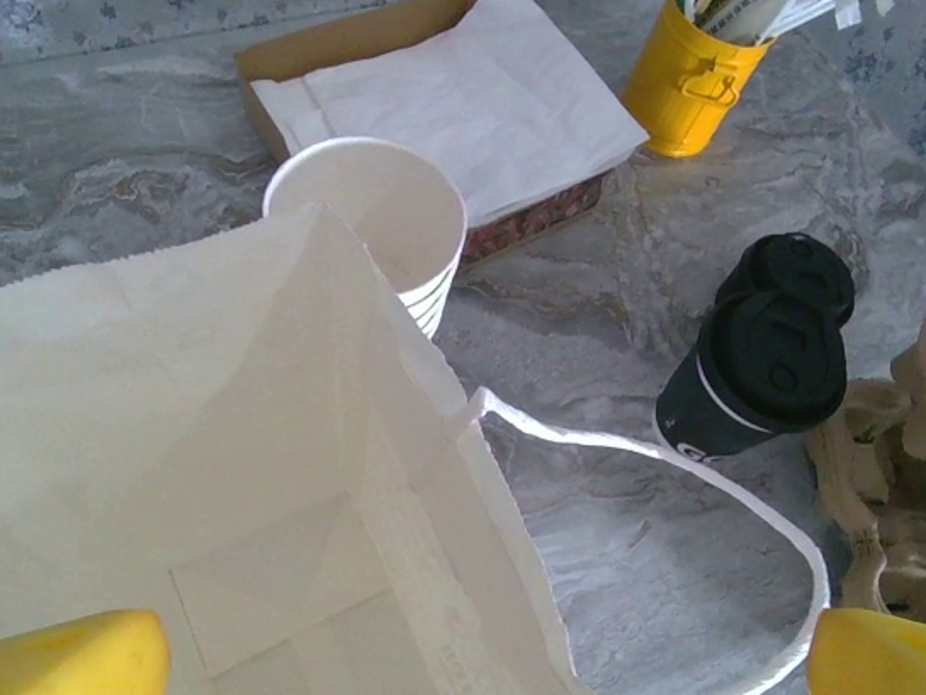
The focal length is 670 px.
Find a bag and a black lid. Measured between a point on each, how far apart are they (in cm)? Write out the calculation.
Bag: at (209, 432), depth: about 25.4 cm
Black lid: at (772, 355), depth: about 36.9 cm
Offset in the image plane: about 26.9 cm
Depth offset = 36.9 - 25.4 = 11.5 cm
Total distance = sqrt(offset in the image plane^2 + depth offset^2) = sqrt(26.9^2 + 11.5^2) = 29.3 cm
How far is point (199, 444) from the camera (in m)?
0.26
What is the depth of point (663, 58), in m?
0.53
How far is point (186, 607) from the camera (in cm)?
37.7
